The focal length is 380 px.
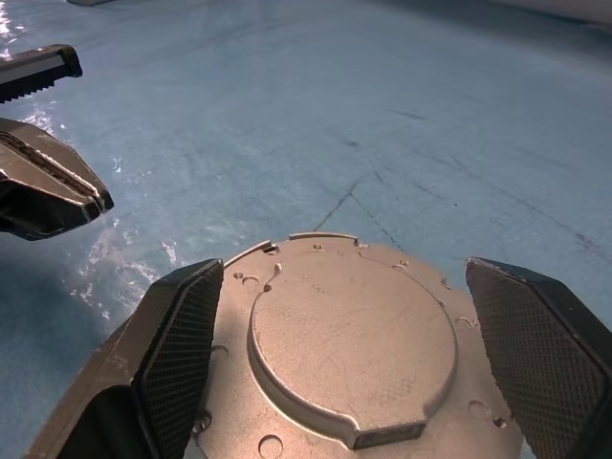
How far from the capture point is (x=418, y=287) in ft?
0.348

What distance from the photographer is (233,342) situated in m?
0.100

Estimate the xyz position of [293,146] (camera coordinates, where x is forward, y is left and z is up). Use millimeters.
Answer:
(290, 7, 64)

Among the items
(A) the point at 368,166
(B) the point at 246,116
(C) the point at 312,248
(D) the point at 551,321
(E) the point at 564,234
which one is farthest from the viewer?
(B) the point at 246,116

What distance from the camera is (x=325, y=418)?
7.9 centimetres

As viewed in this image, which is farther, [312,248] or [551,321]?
[312,248]

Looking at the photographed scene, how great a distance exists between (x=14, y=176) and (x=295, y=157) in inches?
7.75

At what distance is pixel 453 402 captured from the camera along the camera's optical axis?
0.086 m

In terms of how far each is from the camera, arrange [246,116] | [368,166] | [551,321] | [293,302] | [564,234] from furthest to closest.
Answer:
[246,116]
[368,166]
[564,234]
[293,302]
[551,321]

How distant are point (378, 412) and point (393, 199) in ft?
0.581

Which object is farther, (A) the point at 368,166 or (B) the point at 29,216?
(A) the point at 368,166

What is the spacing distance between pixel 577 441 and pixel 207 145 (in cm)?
27.8

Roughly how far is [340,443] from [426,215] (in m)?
0.171

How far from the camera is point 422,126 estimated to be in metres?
0.310

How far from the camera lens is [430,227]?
22.0 centimetres

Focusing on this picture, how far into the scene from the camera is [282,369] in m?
0.085

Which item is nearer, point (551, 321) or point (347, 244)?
point (551, 321)

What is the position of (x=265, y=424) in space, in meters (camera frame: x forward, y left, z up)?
(0.083, 0.008, -0.043)

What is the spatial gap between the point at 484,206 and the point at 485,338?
16.4 cm

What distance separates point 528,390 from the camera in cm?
7.4

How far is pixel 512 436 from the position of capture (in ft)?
0.268

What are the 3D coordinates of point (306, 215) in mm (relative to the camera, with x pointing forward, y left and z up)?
(229, -3, 9)

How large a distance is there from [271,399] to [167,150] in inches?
9.60
